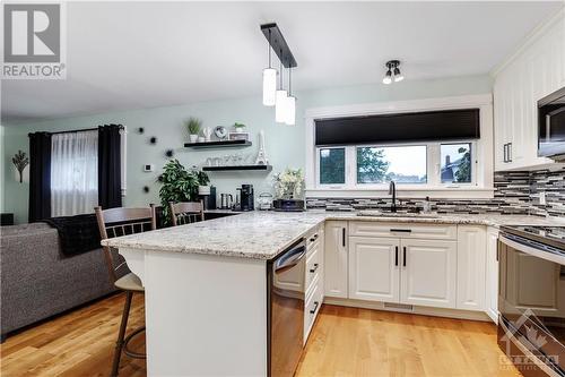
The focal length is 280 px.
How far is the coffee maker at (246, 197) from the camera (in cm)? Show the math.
Edges: (244, 184), (248, 211)
Real span ≈ 33.3 cm
Apparent span = sqrt((248 - 244)^2 + (211 - 184)^2) = 27 px
Depth = focal length * real span / apparent span = 280 * 33.3 / 27 = 345.3 cm
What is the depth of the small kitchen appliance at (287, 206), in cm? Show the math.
Edges: (272, 205), (305, 205)
Real span ≈ 35.7 cm
Apparent span = 305 - 272 = 33 px
Depth = focal length * real span / apparent span = 280 * 35.7 / 33 = 302.9 cm
